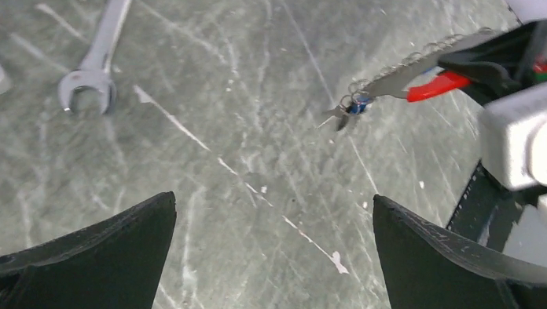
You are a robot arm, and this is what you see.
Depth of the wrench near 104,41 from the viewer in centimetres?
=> The camera is 35.0 cm from the wrench near 104,41.
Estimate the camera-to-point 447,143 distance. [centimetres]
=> About 51.8 cm from the camera.
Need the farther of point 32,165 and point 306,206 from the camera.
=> point 306,206
